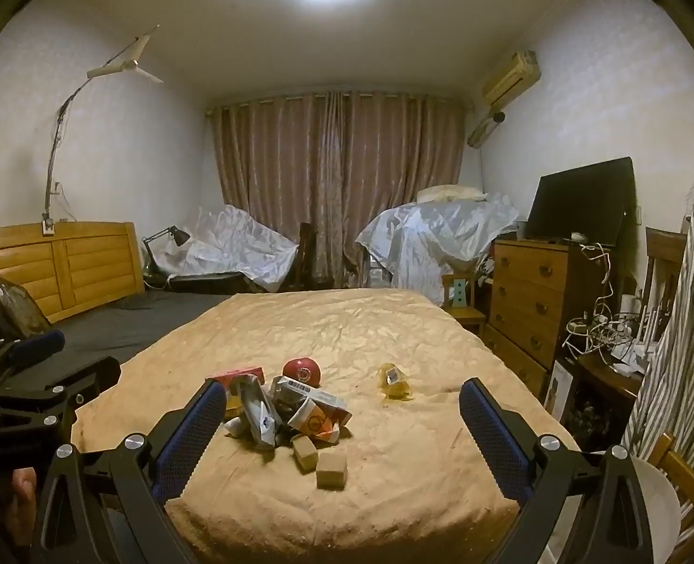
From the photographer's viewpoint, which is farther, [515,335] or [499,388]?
[515,335]

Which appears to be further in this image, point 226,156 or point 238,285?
point 226,156

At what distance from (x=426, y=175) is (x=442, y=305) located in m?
1.450

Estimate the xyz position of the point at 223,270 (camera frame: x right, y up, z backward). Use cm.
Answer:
(-95.7, 9.3, -210.0)

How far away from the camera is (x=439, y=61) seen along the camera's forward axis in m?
2.024

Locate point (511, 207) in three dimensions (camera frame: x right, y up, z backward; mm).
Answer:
(1394, 642, -2102)

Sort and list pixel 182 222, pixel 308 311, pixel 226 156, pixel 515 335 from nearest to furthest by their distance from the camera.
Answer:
pixel 308 311, pixel 515 335, pixel 182 222, pixel 226 156

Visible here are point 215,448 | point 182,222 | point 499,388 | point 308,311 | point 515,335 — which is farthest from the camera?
point 182,222

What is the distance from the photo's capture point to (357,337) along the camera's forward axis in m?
0.911

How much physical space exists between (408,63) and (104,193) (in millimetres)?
2801

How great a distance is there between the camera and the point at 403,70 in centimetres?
228.8

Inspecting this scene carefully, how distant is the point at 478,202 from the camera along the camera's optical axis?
2.328 meters

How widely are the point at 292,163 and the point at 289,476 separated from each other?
2885 millimetres

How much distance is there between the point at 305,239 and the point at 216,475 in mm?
2410

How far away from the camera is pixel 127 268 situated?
1602mm

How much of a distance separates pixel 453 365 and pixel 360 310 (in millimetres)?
611

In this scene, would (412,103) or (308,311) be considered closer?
(308,311)

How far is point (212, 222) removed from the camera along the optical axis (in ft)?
8.085

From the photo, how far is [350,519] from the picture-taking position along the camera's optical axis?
270mm

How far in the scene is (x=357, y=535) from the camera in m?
0.251

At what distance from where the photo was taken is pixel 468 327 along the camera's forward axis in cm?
204.3

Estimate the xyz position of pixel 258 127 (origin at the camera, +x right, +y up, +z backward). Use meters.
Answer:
(-0.947, 1.687, -2.694)

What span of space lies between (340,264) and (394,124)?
1604 millimetres
